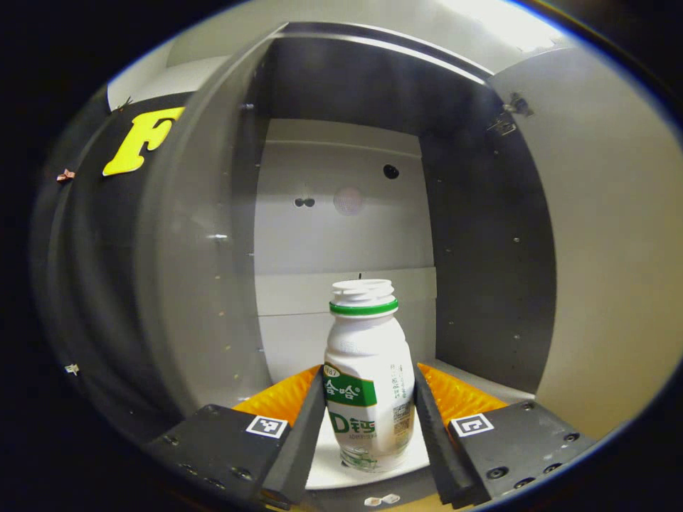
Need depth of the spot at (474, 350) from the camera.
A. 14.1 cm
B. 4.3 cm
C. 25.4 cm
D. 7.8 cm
C.

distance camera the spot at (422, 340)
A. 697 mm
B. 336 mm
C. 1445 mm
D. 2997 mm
B.

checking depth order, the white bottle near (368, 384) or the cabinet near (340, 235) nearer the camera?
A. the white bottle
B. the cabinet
A.

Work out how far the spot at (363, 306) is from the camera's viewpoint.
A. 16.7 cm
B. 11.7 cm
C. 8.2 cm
B.

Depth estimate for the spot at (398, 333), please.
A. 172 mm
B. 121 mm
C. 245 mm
B.

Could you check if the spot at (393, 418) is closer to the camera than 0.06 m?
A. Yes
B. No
B.

